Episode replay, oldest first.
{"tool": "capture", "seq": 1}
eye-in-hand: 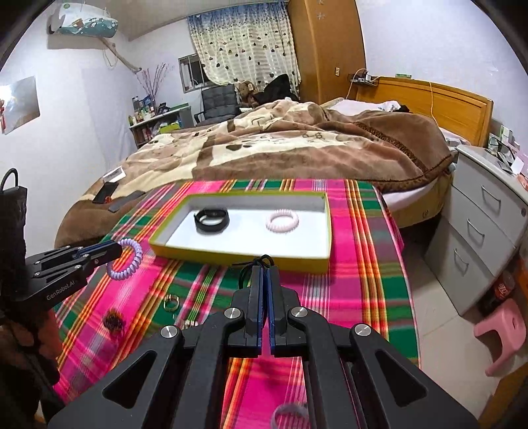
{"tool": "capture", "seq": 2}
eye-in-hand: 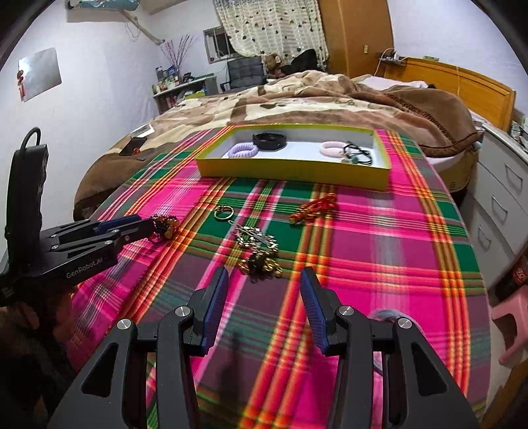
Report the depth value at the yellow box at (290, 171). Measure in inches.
approximately 10.2 inches
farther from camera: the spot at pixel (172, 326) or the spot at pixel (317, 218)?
the spot at pixel (317, 218)
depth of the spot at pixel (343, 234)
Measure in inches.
approximately 7.4 inches
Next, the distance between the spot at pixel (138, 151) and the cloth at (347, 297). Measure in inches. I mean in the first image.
approximately 58.6 inches
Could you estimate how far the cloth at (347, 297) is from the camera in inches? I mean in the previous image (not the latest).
approximately 8.5 inches
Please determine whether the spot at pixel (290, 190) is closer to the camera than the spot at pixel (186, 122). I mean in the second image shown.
yep
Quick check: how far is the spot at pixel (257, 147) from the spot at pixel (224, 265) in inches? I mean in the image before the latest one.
approximately 26.5 inches
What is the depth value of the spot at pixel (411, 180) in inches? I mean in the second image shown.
approximately 9.2 inches
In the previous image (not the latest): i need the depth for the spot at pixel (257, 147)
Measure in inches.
approximately 32.9 inches
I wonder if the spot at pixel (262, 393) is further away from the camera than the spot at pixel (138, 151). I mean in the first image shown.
nope
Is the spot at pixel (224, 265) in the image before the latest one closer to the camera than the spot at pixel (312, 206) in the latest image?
nope
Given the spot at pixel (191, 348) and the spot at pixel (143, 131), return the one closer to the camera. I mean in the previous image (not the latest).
the spot at pixel (191, 348)
